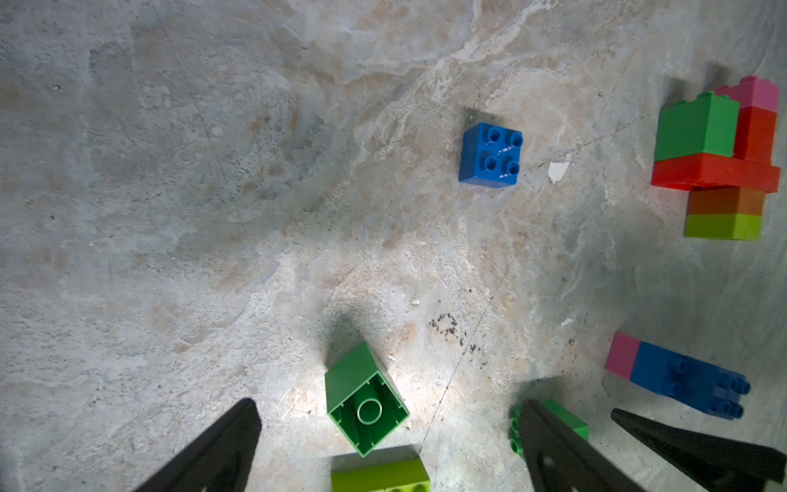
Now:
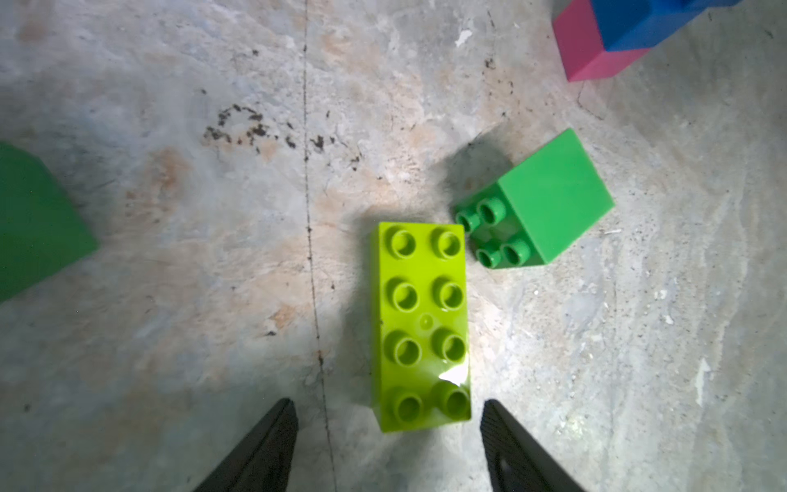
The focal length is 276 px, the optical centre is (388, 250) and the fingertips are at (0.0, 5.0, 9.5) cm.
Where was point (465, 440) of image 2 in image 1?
out of view
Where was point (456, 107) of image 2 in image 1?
[542, 357]
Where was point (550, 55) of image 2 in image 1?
[604, 350]
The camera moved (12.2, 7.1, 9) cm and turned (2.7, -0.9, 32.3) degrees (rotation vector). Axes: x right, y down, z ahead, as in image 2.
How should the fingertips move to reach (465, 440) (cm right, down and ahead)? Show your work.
In image 1: out of view, so can't triangulate
Depth ≈ 11.2 cm
Right of the camera ≈ 3.1 cm
Down from the camera ≈ 7.2 cm
From the fingertips = (right, down, depth) − fingertips = (3.1, 7.2, 11.2) − (0.0, 5.0, 9.5) = (3.1, 2.2, 1.7) cm
Between the fingers? no
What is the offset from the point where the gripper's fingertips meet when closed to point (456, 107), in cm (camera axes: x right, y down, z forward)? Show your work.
In image 1: (542, 357)
Lens distortion: small, but non-square pixels can throw off triangulation
Depth ≈ 12.5 cm
Right of the camera ≈ 3.1 cm
Down from the camera ≈ -6.1 cm
From the fingertips = (right, down, depth) − fingertips = (3.1, -6.1, 12.5) − (0.0, 5.0, 9.5) = (3.1, -11.1, 3.0) cm
Between the fingers? no
